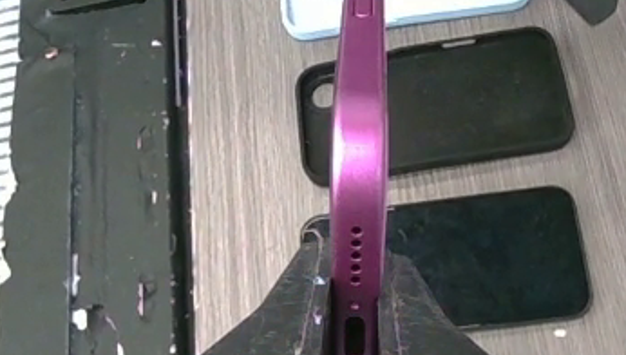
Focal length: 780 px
> For this image, determine the depth of the spot at pixel (538, 46). Answer in cm.
About 44.4 cm
> What depth would a depth sensor at the camera report for the spot at pixel (531, 303)? Answer in cm.
About 38.8 cm
> So how far away from us is the spot at pixel (469, 160) in this picture? Answer in cm.
About 42.7 cm
> What's the length of the vector from the spot at pixel (453, 38) to the spot at pixel (531, 303)? Answer in cm.
About 16.6 cm
